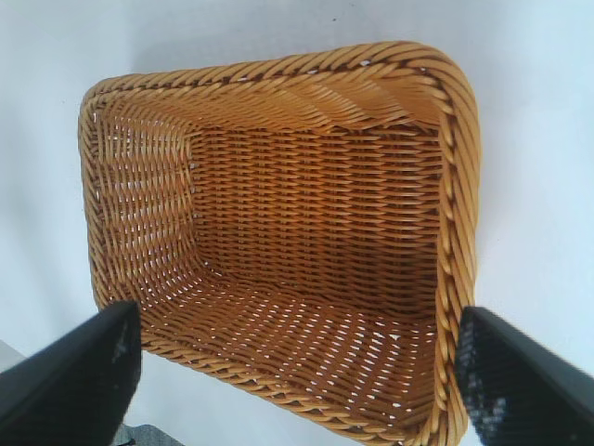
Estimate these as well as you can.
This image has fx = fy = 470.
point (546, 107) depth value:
9.8 inches
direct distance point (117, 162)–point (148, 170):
1.0 inches
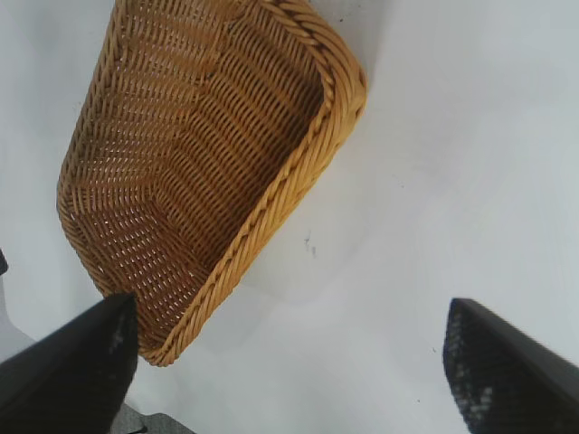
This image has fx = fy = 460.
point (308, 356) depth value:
14.4 inches
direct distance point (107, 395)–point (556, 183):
9.4 inches
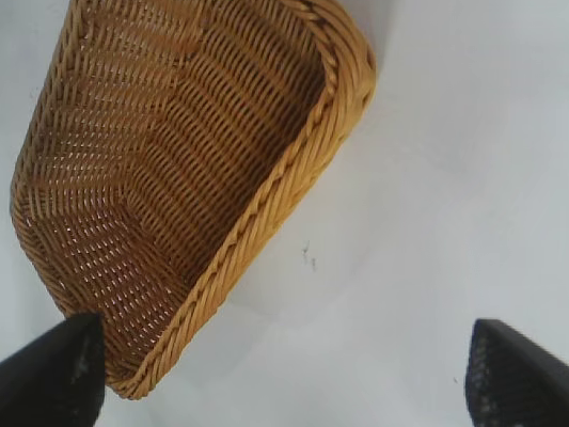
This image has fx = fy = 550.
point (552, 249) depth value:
10.3 inches
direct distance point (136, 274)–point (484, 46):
10.8 inches
